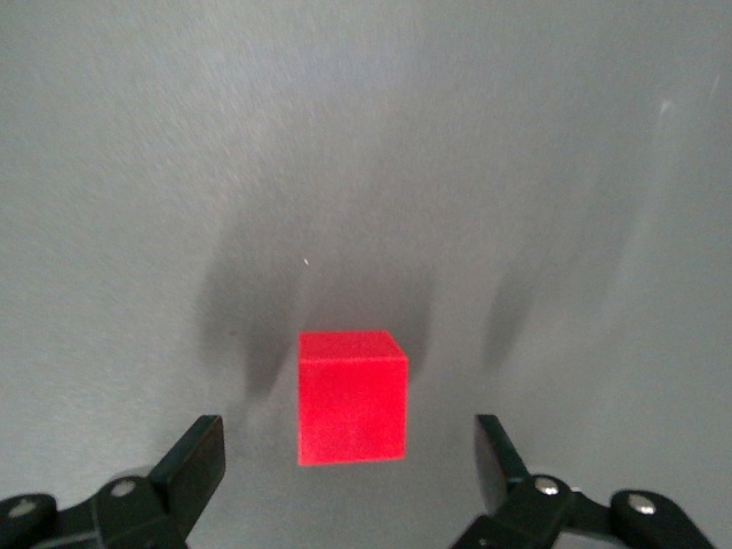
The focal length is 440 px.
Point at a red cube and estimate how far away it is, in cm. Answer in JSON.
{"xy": [351, 372], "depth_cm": 13.2}
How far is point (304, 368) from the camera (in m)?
0.131
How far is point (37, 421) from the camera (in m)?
0.160
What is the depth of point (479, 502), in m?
0.191
